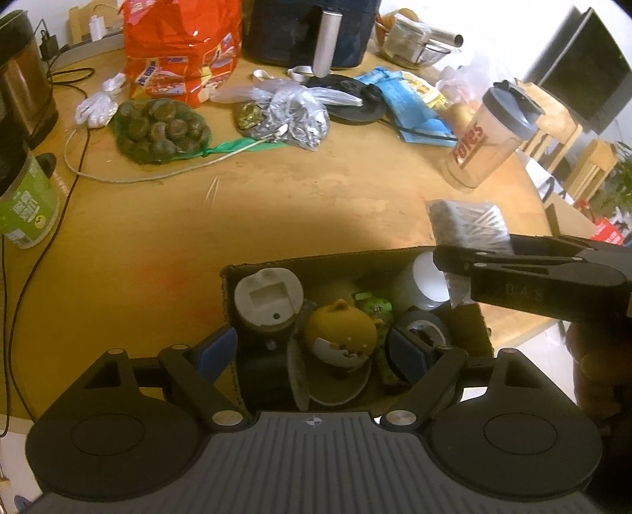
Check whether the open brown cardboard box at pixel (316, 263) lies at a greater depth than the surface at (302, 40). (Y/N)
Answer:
N
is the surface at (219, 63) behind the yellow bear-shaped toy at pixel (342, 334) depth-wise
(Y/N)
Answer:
Y
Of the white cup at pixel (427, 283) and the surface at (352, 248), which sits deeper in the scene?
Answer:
The surface at (352, 248)
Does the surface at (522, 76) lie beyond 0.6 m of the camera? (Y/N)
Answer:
Y
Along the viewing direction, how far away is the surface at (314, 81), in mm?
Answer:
445 mm
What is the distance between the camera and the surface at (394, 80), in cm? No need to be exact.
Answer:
46 cm
